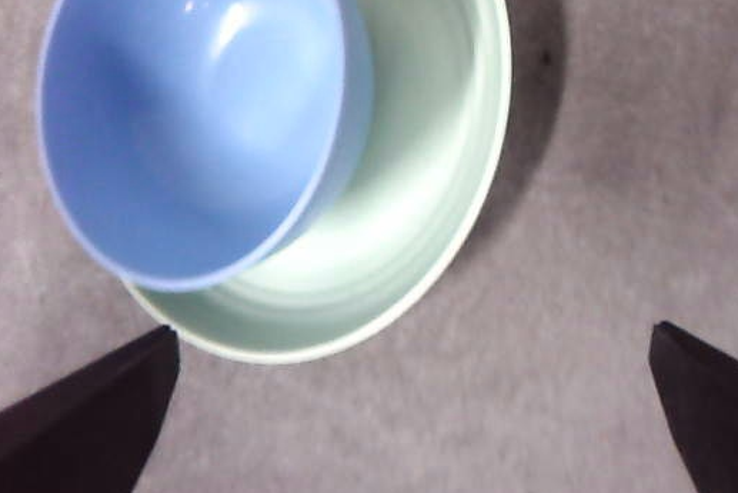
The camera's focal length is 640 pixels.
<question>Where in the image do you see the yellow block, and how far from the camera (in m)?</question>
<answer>I don't see any yellow block in this image.</answer>
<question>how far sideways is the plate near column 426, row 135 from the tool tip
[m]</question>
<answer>Looks like 0.004 m to the right.</answer>
